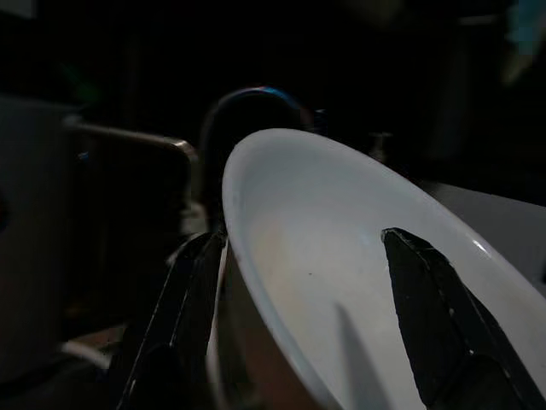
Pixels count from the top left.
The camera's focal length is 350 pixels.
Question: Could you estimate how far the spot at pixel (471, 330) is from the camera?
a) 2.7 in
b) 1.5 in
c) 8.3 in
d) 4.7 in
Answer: a

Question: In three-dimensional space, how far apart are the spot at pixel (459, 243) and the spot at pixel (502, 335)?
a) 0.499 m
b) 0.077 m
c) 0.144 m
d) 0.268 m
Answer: c

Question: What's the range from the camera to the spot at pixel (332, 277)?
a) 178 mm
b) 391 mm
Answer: a

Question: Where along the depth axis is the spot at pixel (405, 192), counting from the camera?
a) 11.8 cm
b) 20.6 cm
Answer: b

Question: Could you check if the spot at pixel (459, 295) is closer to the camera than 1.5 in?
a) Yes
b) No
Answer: b

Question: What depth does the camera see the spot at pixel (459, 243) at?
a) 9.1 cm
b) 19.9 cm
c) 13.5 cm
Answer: b

